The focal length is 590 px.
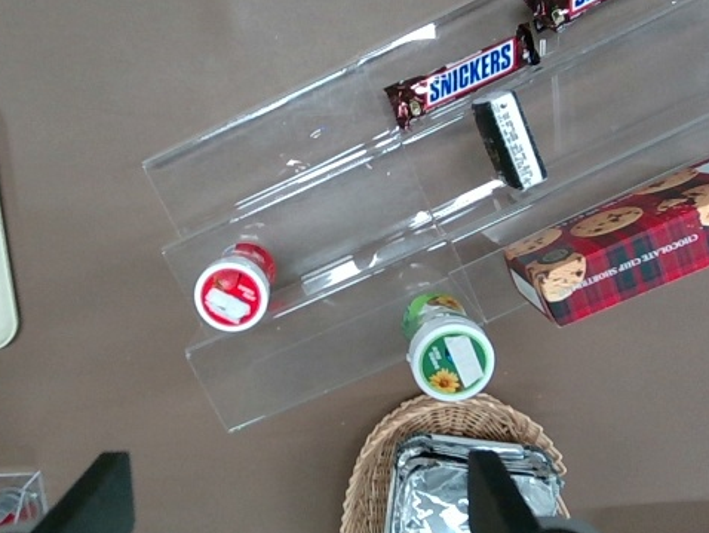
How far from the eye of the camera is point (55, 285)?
58.9 cm

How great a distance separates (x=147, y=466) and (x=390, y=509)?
26.8cm

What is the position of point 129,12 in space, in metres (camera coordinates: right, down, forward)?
(-0.204, -0.230, 0.527)

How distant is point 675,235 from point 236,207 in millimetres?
368

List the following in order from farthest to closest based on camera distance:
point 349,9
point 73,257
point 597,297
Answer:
point 73,257
point 349,9
point 597,297

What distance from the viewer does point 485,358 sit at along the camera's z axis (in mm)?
367

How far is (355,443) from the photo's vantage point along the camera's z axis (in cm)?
63.3

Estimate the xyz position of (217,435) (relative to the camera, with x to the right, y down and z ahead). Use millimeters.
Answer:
(-146, 180, 629)

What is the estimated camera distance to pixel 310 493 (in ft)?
2.122

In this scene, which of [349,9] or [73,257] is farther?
[73,257]

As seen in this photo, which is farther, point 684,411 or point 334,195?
point 684,411

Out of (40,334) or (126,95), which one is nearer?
(126,95)

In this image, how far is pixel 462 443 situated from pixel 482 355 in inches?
9.99

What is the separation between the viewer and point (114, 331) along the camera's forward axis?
1.971ft

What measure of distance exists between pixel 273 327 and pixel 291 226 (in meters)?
0.109

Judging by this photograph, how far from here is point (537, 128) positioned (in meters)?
0.556

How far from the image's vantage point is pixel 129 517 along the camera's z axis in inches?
5.52

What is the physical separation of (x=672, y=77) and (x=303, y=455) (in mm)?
519

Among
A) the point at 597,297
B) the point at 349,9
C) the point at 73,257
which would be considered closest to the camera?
the point at 597,297

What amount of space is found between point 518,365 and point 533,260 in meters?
0.232

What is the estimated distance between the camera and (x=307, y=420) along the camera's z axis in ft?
2.052

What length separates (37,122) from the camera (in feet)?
1.806

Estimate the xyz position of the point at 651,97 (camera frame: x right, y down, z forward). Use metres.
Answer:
(0.275, -0.157, 0.550)
